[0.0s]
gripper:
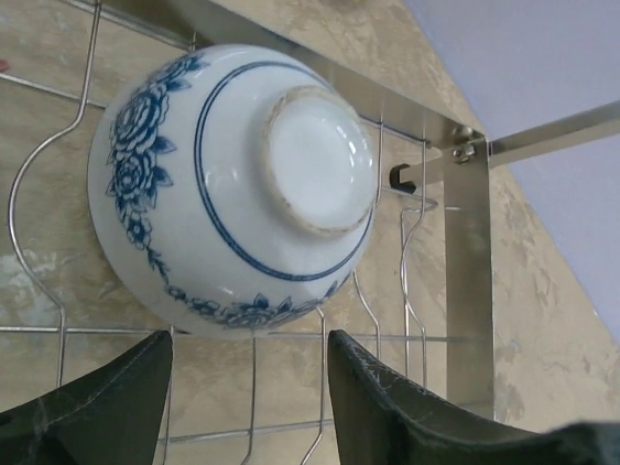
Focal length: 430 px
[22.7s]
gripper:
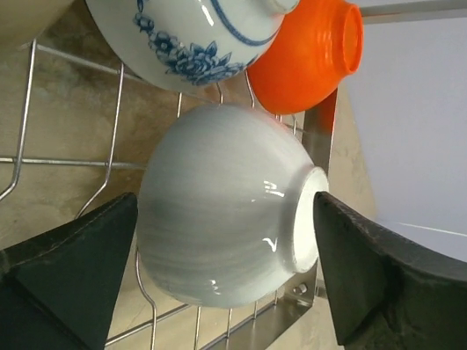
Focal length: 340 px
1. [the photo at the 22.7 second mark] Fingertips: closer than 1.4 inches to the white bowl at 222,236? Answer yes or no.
Yes
